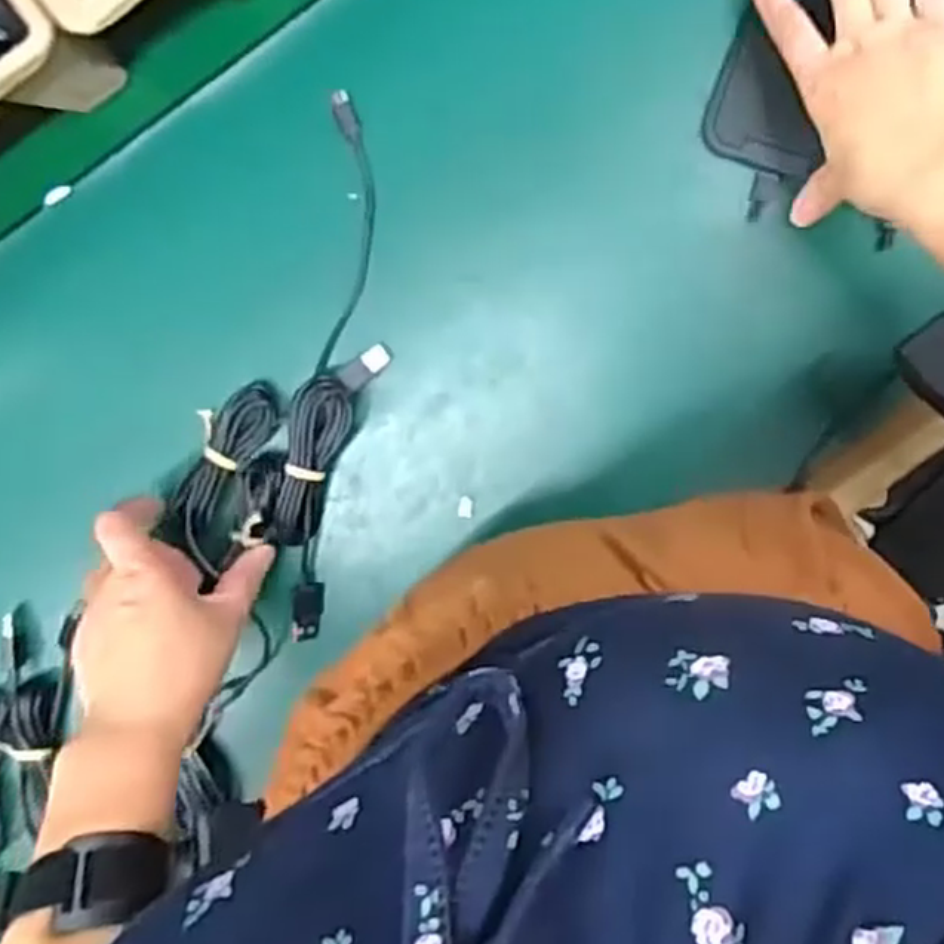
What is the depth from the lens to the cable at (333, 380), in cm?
54.9
